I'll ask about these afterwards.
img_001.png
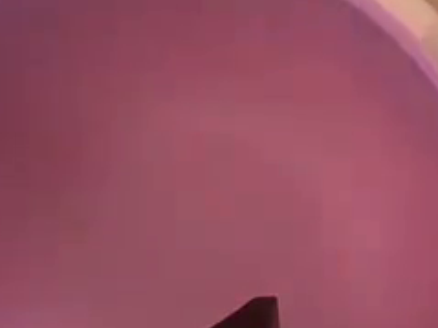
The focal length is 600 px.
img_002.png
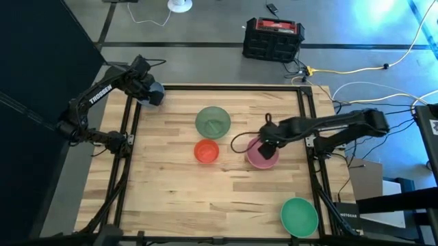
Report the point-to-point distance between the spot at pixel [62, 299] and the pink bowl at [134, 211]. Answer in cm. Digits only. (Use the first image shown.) 3.5
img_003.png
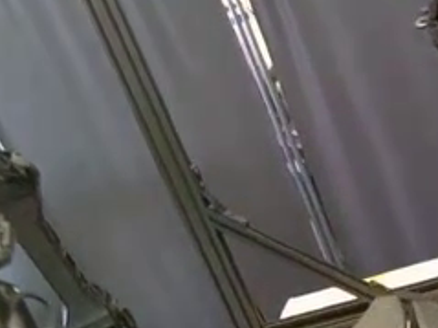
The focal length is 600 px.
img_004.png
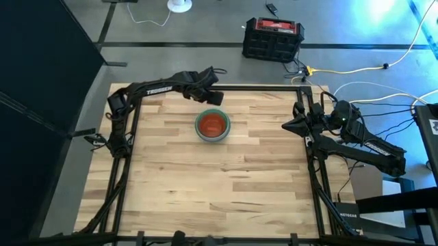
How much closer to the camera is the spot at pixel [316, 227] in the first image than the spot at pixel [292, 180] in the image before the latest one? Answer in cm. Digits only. 166.9
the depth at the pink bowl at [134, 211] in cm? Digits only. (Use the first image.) 19.2
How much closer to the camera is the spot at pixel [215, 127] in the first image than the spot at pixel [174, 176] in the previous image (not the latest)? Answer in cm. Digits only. 65.9
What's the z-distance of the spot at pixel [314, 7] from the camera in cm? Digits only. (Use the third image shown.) 172.1
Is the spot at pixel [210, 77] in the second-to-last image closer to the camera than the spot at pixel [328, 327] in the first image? no
